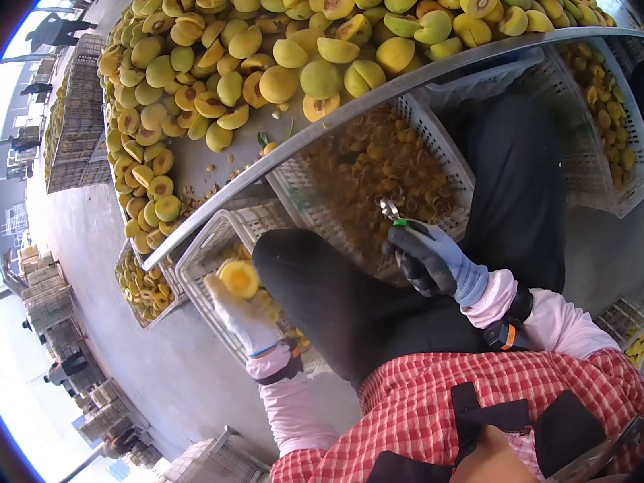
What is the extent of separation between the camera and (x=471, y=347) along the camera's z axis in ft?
0.848

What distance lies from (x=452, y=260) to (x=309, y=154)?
59.5cm

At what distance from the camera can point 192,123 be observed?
36.1 cm

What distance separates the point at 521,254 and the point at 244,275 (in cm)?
38.9

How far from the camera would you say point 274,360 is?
33.1 cm

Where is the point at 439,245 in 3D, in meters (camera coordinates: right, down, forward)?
(0.138, 0.005, 0.269)

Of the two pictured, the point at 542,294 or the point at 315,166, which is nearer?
the point at 542,294

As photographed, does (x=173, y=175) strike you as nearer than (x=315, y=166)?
Yes

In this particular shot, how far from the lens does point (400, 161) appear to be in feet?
2.031

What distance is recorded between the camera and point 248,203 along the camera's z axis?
2.267 feet

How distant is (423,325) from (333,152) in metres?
0.540

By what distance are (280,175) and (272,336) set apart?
360 millimetres

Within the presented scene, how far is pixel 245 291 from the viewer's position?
34.6 cm

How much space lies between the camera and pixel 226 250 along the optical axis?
88.3cm

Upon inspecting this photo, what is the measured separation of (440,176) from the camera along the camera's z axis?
1.962 feet

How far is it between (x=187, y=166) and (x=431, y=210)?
0.614 meters

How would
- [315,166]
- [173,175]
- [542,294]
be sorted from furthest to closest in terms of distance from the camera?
[315,166], [173,175], [542,294]

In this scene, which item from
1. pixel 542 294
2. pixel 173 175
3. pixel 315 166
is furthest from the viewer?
pixel 315 166

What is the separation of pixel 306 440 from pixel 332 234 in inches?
18.79

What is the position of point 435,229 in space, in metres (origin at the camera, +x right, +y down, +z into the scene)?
(0.145, -0.015, 0.295)

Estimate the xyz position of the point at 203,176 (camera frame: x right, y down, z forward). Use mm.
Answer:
(-234, -126, 437)

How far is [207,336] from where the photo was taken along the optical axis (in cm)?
115.5
